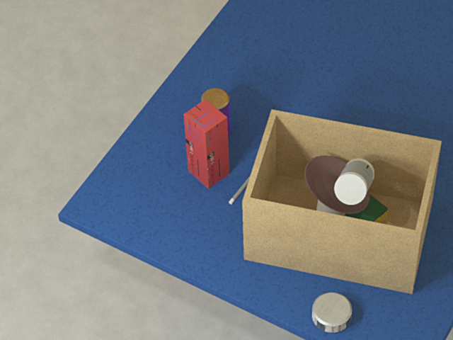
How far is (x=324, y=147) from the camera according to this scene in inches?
123.73

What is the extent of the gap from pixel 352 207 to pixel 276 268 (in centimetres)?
21.7

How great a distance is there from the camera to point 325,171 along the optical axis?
10.241ft

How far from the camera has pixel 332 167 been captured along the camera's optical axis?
313.2 centimetres

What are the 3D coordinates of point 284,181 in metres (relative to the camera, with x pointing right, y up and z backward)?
(0.136, -0.027, -3.256)

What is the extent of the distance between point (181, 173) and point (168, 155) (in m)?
0.06

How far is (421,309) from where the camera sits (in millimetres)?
3037

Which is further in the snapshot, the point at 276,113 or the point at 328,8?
the point at 328,8

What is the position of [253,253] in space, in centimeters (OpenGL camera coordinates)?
(6.0, -18.4, -310.0)

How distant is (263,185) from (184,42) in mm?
1336

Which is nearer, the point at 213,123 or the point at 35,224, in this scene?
the point at 213,123

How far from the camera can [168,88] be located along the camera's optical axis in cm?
344.3

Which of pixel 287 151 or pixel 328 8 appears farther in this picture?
pixel 328 8

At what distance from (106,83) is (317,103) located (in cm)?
105.4

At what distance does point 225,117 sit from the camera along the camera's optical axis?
10.205 feet

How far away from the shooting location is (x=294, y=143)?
124.36 inches

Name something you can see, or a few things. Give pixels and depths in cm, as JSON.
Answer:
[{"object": "can", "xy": [332, 312], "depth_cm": 299.8}, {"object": "bottle", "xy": [354, 181], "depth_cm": 297.0}]

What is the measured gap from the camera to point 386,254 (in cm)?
297.1
